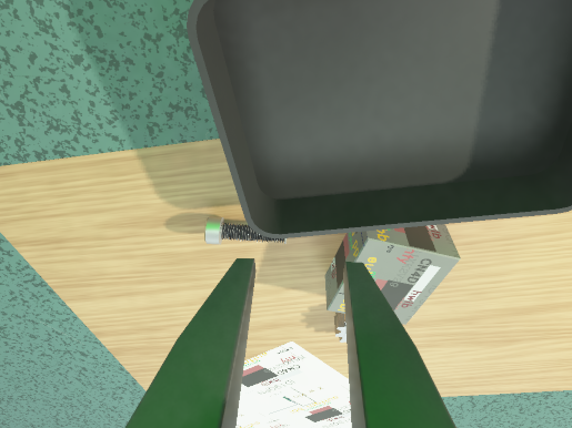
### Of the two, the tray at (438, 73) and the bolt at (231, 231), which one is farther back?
It would be the bolt.

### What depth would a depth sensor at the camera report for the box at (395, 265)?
The camera is 22.3cm from the box at (395, 265).

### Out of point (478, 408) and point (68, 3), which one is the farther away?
Point (478, 408) lies farther out.

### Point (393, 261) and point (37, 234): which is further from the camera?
The more distant is point (37, 234).

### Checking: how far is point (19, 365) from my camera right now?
Close to 40.0cm.

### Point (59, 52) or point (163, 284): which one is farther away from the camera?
Farther: point (163, 284)

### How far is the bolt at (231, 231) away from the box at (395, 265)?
Just about 10.8cm.

